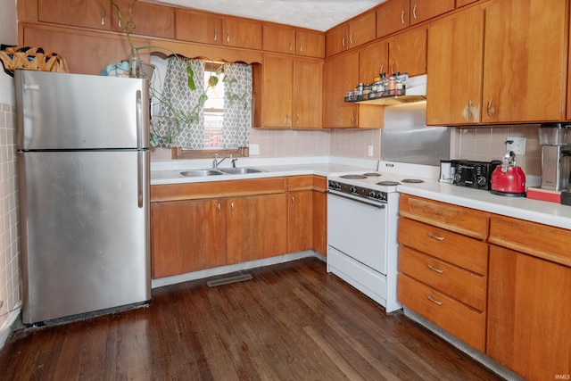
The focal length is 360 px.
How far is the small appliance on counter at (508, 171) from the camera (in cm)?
211.5
